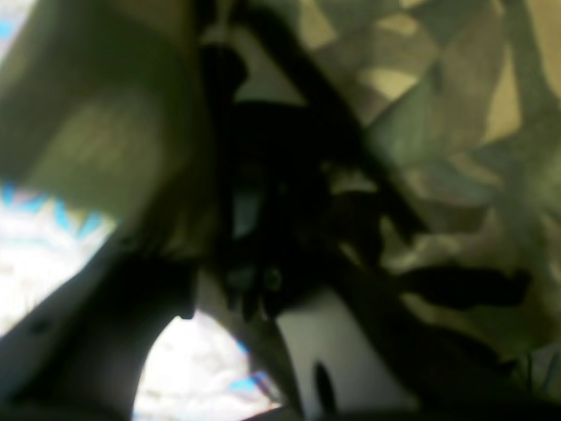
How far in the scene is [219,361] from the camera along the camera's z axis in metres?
0.164

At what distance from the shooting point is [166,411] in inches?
7.34

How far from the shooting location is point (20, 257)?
144 mm

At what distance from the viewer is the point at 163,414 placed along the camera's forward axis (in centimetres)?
18.8

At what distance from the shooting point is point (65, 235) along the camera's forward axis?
0.454 feet

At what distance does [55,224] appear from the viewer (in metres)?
0.136

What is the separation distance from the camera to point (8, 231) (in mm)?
138

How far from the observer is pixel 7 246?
141 mm

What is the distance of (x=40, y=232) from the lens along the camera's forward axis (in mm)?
138
